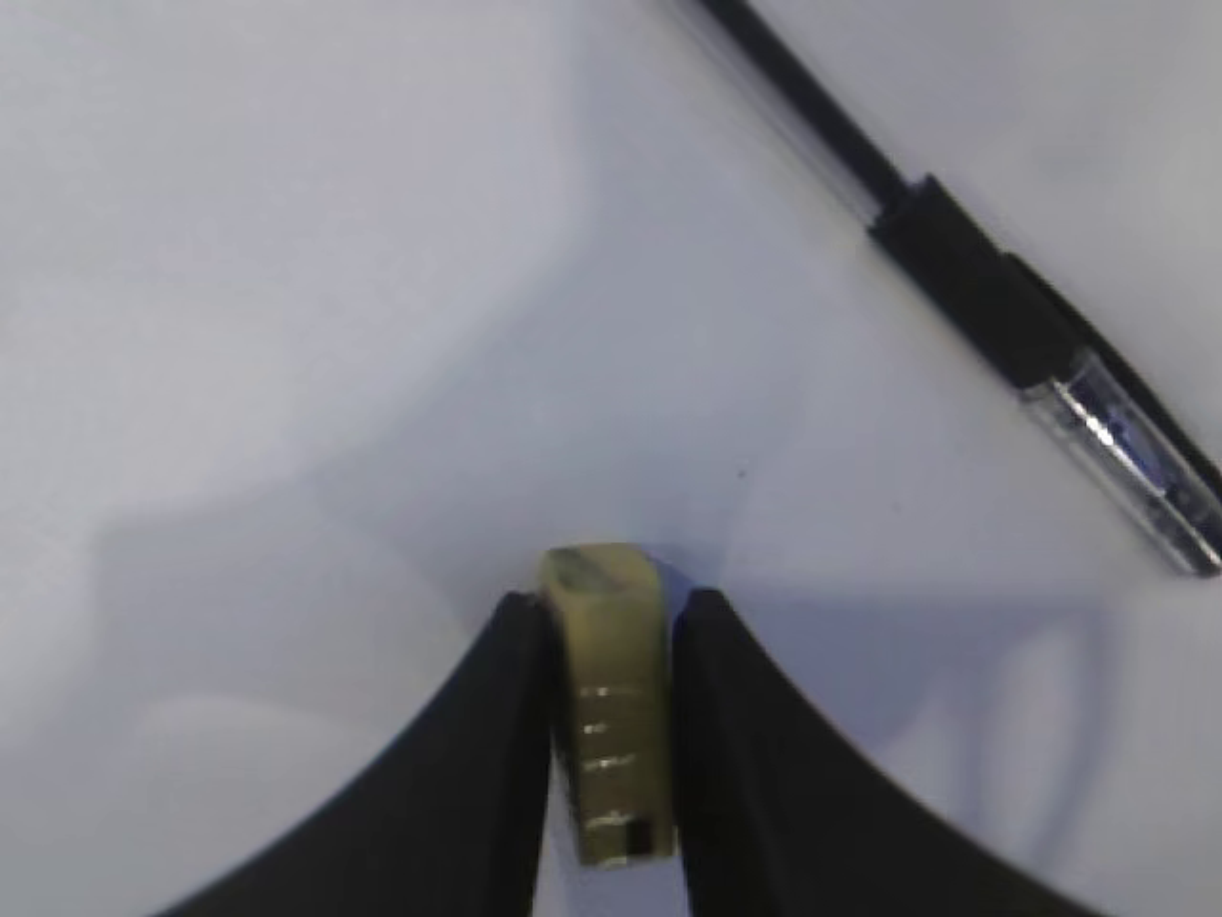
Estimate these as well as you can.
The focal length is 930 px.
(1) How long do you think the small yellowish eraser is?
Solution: 0.036 m
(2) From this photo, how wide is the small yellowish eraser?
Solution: 0.011 m
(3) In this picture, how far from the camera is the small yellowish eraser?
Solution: 0.104 m
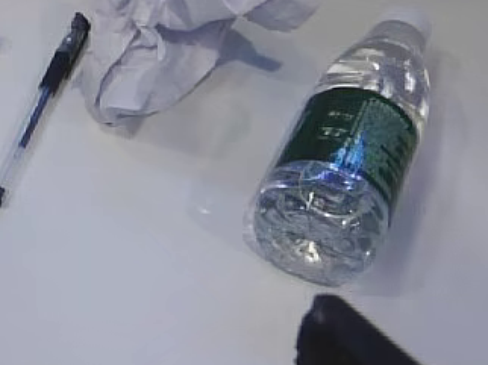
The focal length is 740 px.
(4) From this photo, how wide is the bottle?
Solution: 0.058 m
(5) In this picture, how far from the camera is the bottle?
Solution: 0.343 m
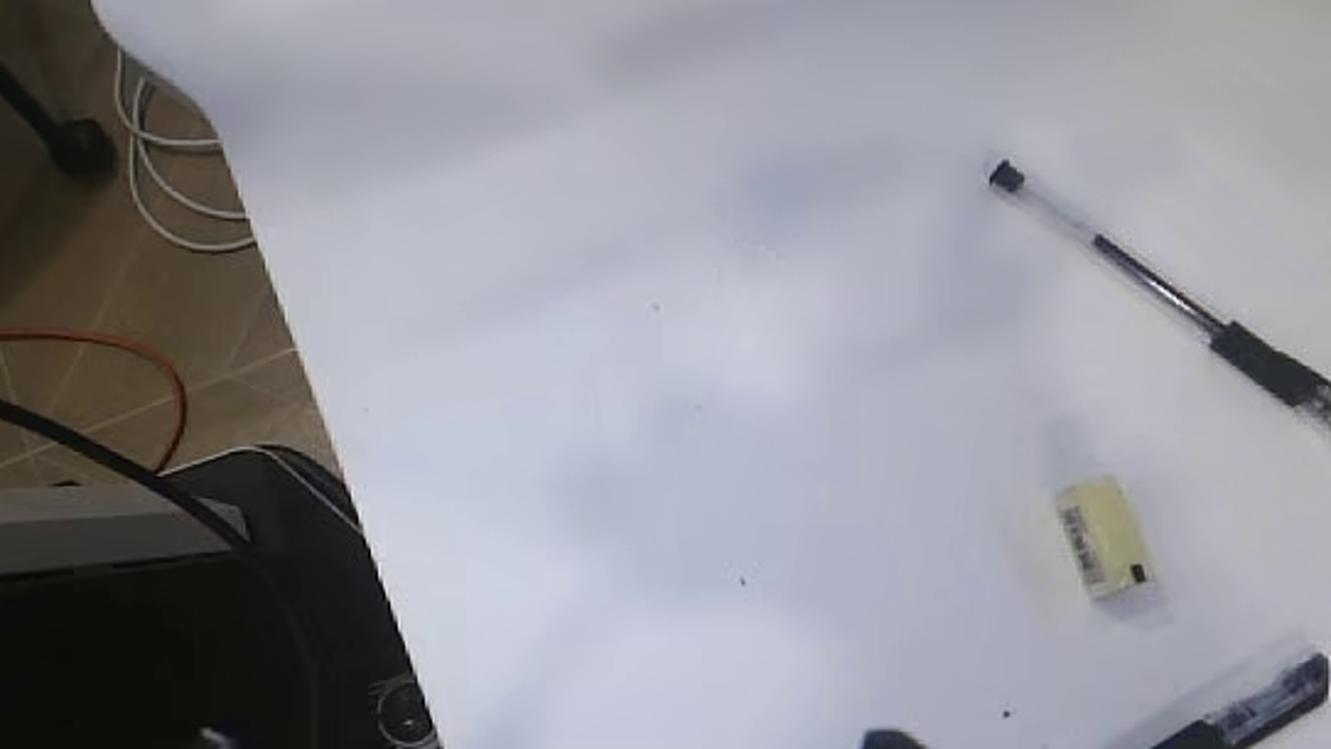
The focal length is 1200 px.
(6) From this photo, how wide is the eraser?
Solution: 0.021 m
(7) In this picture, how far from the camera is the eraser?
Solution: 0.338 m
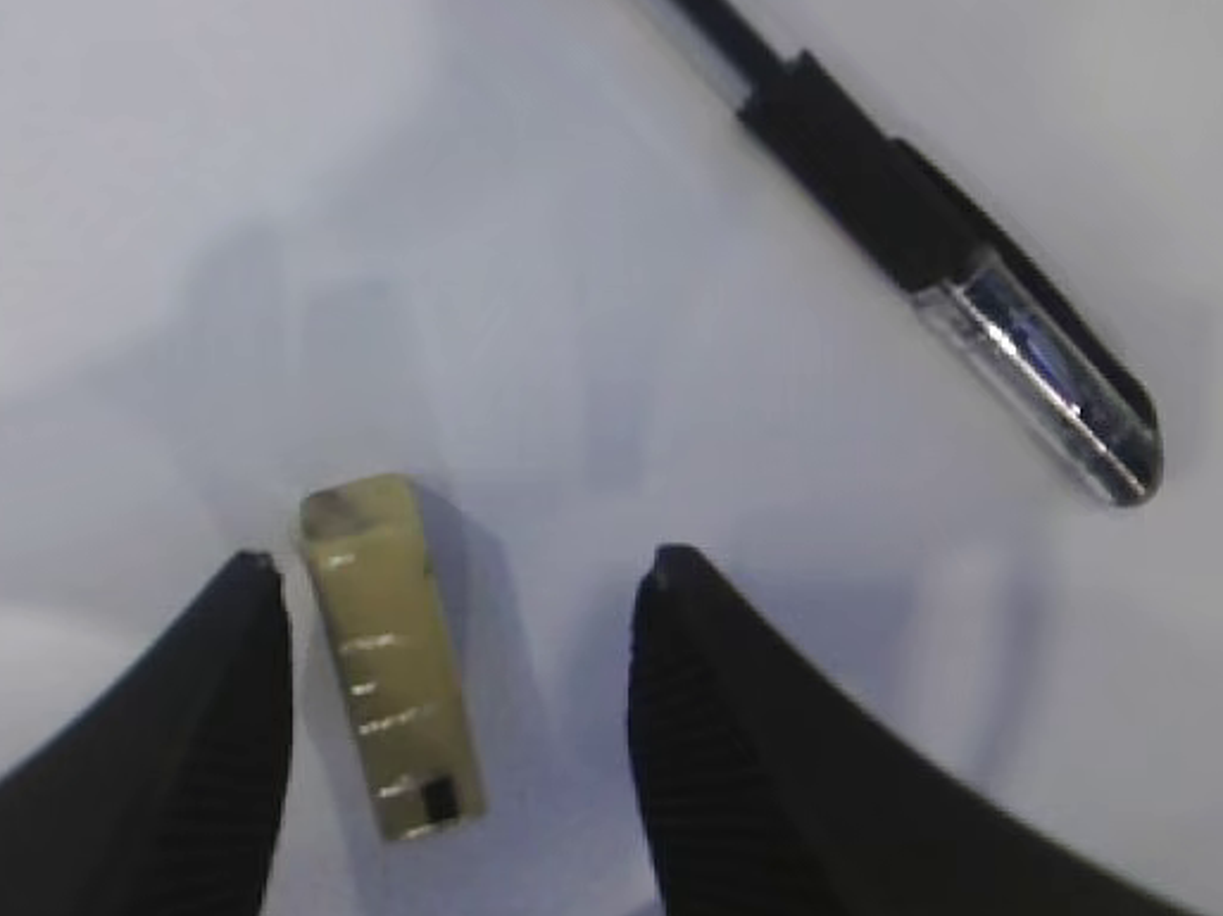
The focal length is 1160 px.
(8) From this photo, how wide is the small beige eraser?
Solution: 0.012 m
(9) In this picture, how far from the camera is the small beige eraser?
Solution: 0.115 m
